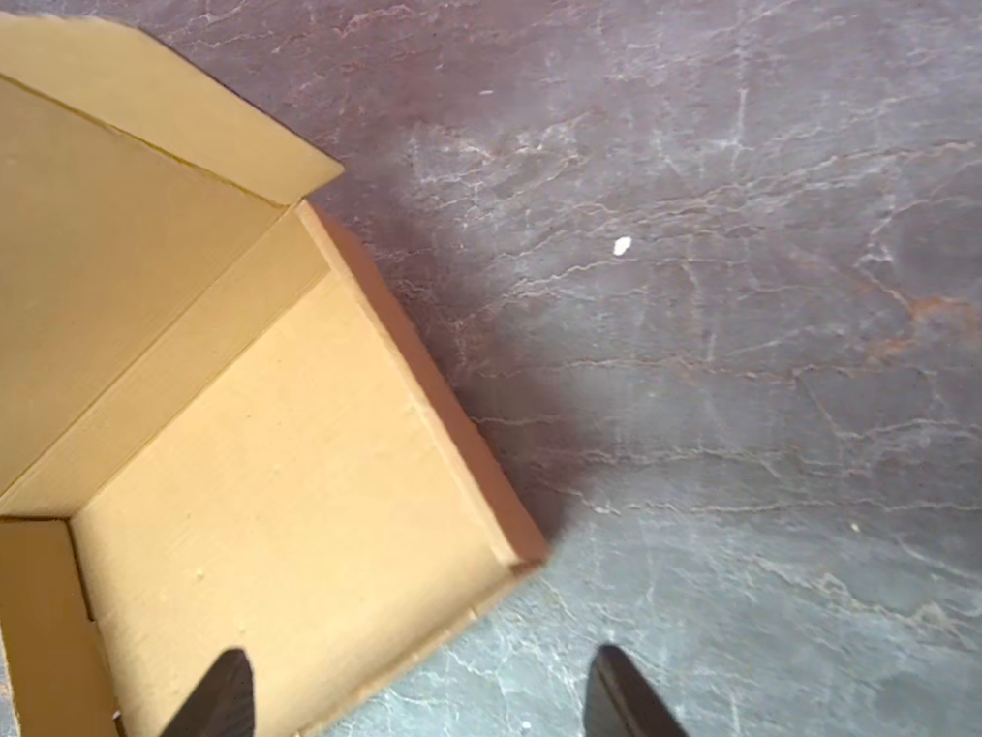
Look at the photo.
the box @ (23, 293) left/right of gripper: Left.
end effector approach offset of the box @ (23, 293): 11cm.
